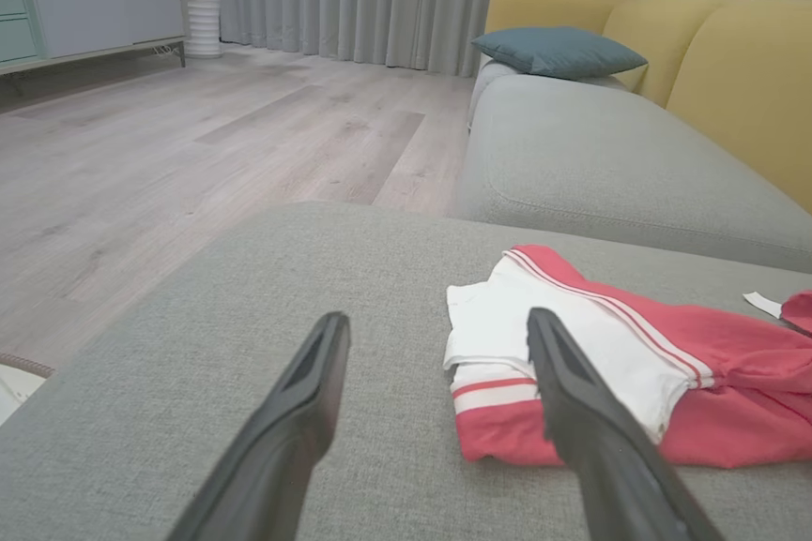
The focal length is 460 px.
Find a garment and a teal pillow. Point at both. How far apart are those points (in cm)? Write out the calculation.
Garment: pixel (679, 377), depth ~ 24.3 cm
Teal pillow: pixel (559, 51), depth ~ 155.5 cm
Difference across the image ~ 89.9 cm
Depth difference = 155.5 - 24.3 = 131.2 cm
Distance = sqrt(difference across the image**2 + depth difference**2) = sqrt(89.9**2 + 131.2**2) = 159.0 cm
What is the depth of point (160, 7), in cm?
234.3
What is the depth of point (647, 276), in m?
0.399
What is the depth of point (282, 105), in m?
2.155
